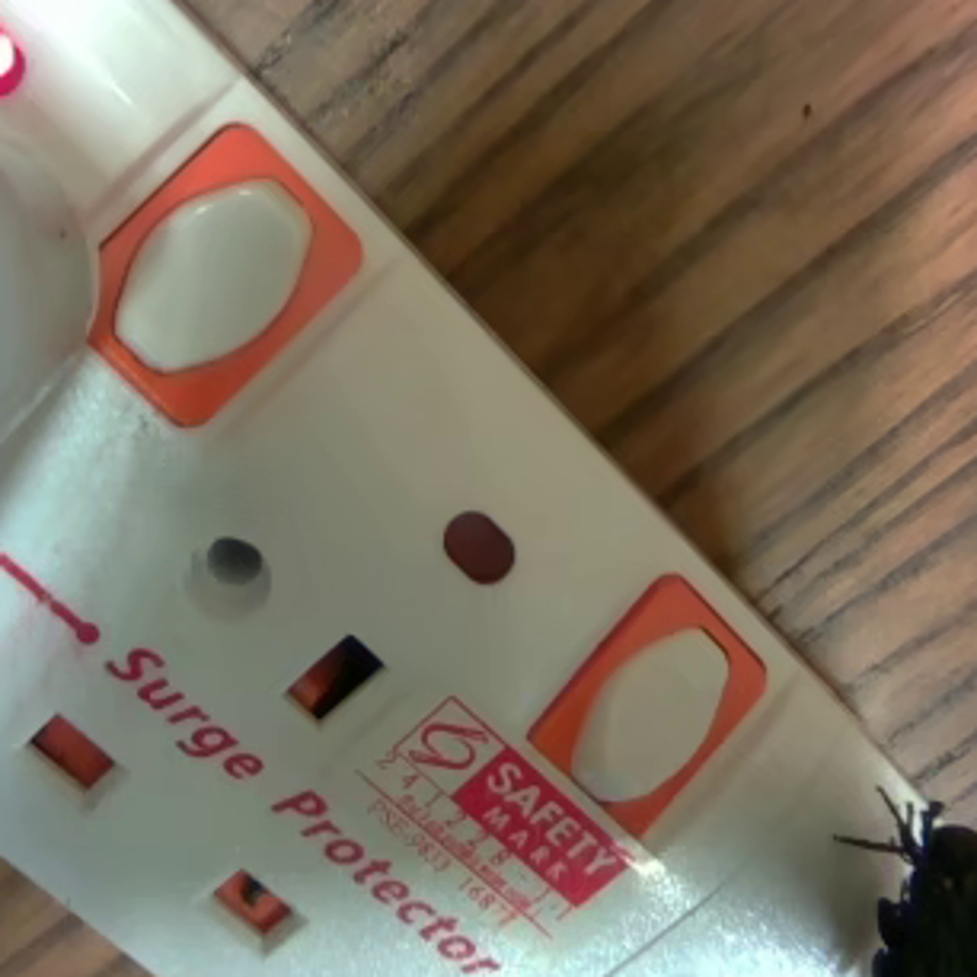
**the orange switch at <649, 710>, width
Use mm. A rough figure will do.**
20 mm

